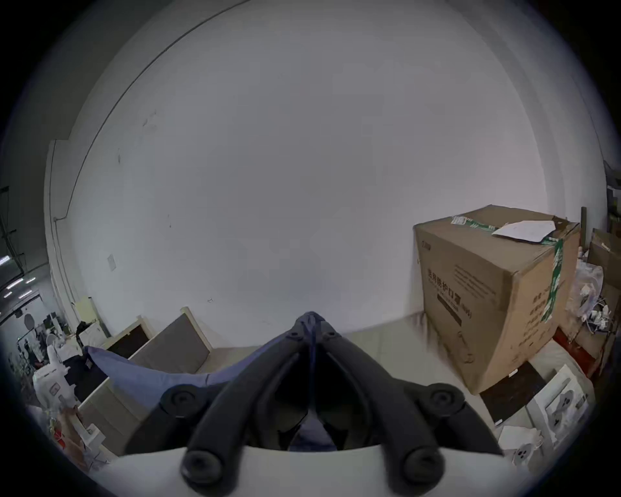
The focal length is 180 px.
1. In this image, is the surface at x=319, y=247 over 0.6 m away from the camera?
Yes.
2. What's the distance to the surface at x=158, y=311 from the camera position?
1.190 m.
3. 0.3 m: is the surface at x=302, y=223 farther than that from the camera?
Yes.
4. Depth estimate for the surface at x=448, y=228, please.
0.627 m.
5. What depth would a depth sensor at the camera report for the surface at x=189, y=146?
0.823 m.
